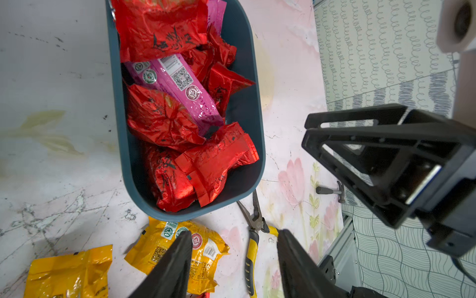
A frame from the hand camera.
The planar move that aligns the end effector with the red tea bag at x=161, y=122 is 70 mm to the left and 35 mm up.
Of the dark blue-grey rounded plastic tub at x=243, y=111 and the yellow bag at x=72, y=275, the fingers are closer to the yellow bag.
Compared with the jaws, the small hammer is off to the right.
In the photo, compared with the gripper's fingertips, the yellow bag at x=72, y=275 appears lower.
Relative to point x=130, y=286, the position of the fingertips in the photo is higher.
